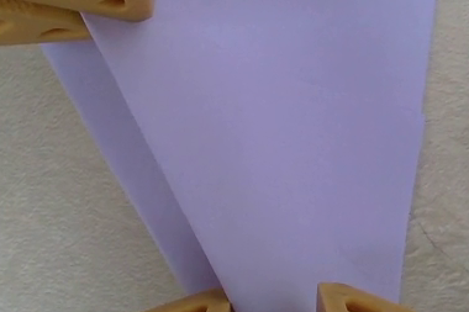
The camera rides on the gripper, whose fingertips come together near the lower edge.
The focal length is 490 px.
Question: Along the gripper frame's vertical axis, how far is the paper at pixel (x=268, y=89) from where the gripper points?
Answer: Up 29 millimetres.

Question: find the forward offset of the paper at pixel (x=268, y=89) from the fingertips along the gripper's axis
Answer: 41 millimetres.

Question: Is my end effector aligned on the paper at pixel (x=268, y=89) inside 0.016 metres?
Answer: No.

